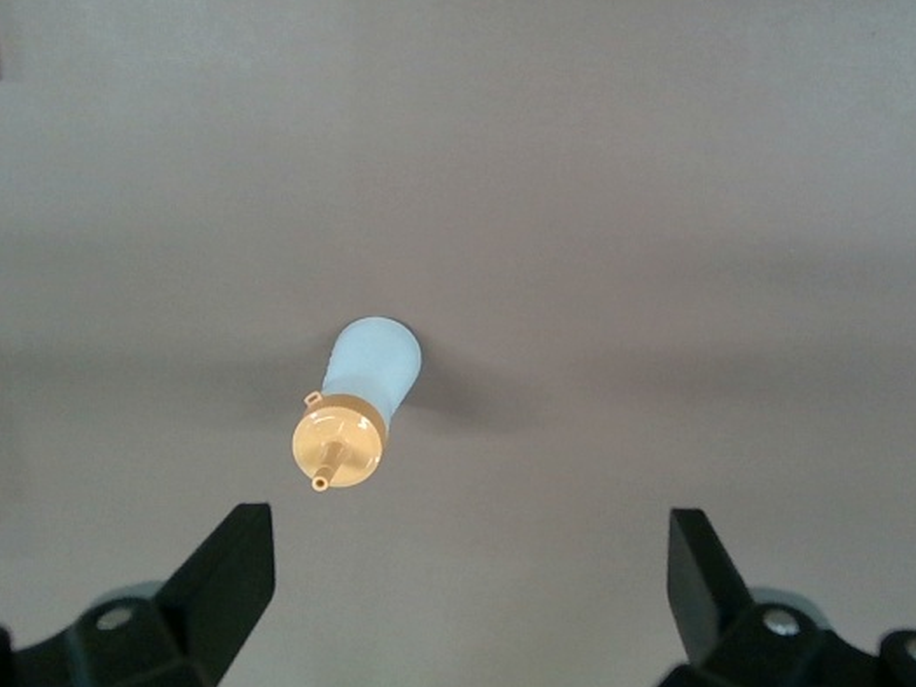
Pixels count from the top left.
> Measure the sideways offset of the bottle at (360,405) from the jaws.
A) right 83 mm B) left 83 mm
B
> Compute the distance along the gripper's forward axis from the finger tips to the bottle at (360,405).
A) 237 mm B) 116 mm
A
